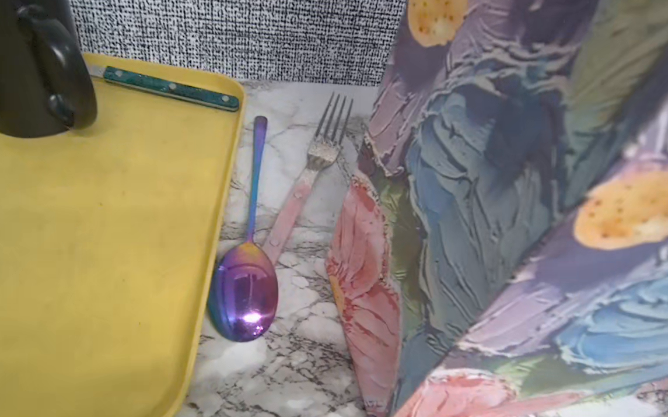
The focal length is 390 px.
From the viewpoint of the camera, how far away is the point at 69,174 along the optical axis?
25.3cm

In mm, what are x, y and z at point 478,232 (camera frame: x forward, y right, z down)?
(116, 40, 7)

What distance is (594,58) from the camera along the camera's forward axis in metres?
0.09

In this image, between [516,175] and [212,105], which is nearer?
[516,175]

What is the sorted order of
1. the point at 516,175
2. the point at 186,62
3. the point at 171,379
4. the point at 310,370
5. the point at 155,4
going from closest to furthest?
the point at 516,175 → the point at 171,379 → the point at 310,370 → the point at 155,4 → the point at 186,62

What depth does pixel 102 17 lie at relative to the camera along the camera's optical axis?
14.99 inches

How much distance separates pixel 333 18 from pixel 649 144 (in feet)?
1.32

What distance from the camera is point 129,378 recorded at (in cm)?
17.2

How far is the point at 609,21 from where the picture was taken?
0.279 ft

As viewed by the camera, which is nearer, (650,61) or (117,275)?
(650,61)

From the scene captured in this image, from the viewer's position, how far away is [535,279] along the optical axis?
10.4 cm

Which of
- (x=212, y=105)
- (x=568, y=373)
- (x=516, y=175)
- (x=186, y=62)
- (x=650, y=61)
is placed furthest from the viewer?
(x=186, y=62)

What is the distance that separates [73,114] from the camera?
0.26 m

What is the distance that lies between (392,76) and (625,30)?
0.09 m

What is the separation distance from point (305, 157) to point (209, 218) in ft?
0.34

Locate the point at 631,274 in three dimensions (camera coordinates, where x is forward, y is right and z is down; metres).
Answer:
(0.110, 0.077, 0.017)

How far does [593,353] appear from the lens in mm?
144

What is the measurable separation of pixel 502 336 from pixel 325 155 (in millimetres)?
227

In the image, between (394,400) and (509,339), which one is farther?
(394,400)

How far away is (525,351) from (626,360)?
52 mm

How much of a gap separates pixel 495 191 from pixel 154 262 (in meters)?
0.19

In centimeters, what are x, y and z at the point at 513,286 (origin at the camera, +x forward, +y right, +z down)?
(10.4, 4.5, 1.9)

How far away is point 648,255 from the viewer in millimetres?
106
